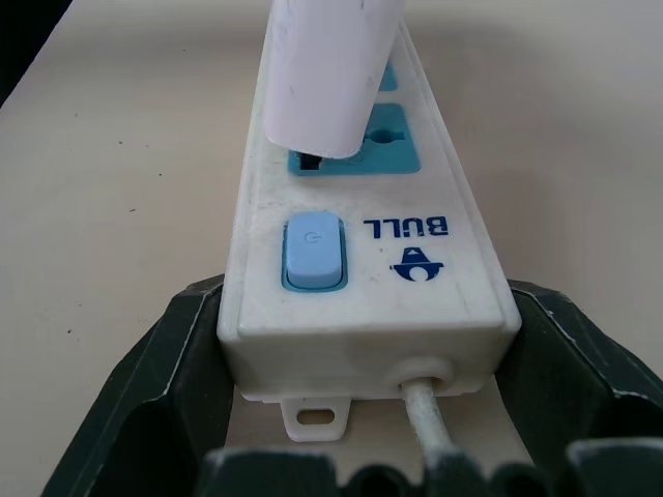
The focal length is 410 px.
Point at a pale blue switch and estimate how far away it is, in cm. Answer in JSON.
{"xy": [314, 259], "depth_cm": 7.7}
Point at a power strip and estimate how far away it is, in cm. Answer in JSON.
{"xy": [365, 287], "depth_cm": 7.6}
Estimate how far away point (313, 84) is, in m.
0.078
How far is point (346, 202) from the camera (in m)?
0.090
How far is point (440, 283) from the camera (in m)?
0.076
